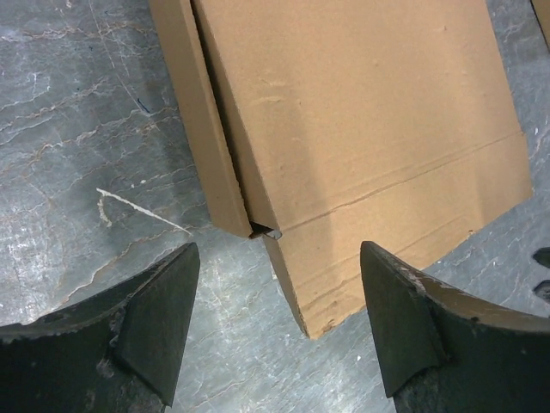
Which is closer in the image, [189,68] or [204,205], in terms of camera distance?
[189,68]

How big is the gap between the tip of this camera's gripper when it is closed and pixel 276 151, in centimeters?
5.3

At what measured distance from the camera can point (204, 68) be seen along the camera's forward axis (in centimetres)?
17.5

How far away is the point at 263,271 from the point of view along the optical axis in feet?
0.905

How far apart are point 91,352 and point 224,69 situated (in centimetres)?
13.9

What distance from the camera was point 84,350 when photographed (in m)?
0.064

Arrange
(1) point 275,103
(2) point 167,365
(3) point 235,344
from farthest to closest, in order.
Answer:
1. (3) point 235,344
2. (1) point 275,103
3. (2) point 167,365

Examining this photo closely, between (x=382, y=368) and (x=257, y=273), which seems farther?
(x=257, y=273)

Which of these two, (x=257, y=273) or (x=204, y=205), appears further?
(x=257, y=273)

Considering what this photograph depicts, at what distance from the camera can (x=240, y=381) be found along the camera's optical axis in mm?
273

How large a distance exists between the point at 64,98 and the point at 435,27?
0.839ft

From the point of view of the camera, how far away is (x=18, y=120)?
188 millimetres

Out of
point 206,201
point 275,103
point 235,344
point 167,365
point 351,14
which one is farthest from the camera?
point 235,344

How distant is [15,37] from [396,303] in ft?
0.773

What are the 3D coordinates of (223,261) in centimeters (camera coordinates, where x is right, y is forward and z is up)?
(-4.3, 25.8, -4.3)

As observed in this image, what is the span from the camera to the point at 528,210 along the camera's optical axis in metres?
0.493

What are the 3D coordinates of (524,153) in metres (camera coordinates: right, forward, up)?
(0.214, 0.291, 0.046)

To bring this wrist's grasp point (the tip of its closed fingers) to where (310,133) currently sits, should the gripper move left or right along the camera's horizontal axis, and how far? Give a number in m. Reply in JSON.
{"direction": "right", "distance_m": 0.019}

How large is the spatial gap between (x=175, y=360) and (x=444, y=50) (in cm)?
26.7

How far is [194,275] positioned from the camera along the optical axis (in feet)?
0.467

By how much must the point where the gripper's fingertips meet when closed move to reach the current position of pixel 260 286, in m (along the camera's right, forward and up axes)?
(-0.014, 0.126, -0.047)

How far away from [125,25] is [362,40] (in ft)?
0.494

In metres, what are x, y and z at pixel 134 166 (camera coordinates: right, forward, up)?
(-0.096, 0.221, 0.026)

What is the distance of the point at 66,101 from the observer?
0.653 feet

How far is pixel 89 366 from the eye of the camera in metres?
0.065

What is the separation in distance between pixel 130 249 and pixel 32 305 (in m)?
0.062

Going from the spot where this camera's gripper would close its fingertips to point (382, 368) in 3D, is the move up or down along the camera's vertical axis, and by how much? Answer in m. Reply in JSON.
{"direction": "down", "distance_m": 0.038}
